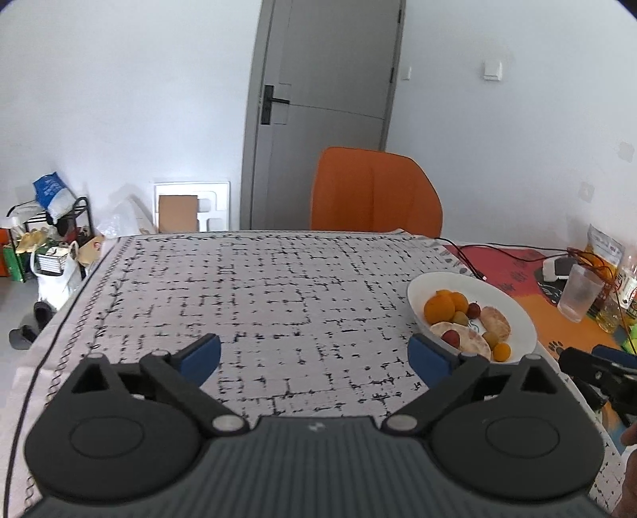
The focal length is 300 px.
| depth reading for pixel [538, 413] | 0.05 metres |
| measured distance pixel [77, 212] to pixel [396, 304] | 1.84 metres |
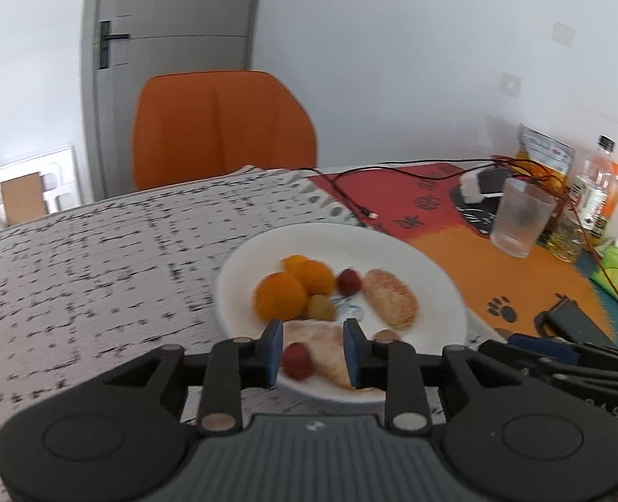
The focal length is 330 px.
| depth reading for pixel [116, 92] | 1.21 metres |
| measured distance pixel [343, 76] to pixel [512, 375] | 1.19 metres |
